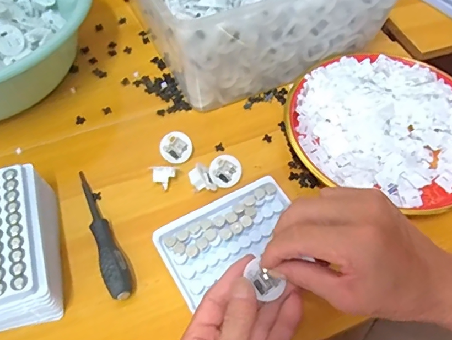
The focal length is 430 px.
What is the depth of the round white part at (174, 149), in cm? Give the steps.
Edge pixels: (159, 147), (193, 147)
Actual span across the line of sight ≈ 3.6 cm
Span in pixels = 193 − 159 = 34 px
Depth = focal length × actual span ÷ span in pixels = 430 × 3.6 ÷ 34 = 45.5 cm
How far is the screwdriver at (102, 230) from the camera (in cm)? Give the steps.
Edge pixels: (82, 171), (124, 298)
Actual span across the line of sight ≈ 12.5 cm
Span in pixels = √((124 − 82)² + (298 − 171)²) = 134 px
Depth = focal length × actual span ÷ span in pixels = 430 × 12.5 ÷ 134 = 40.1 cm
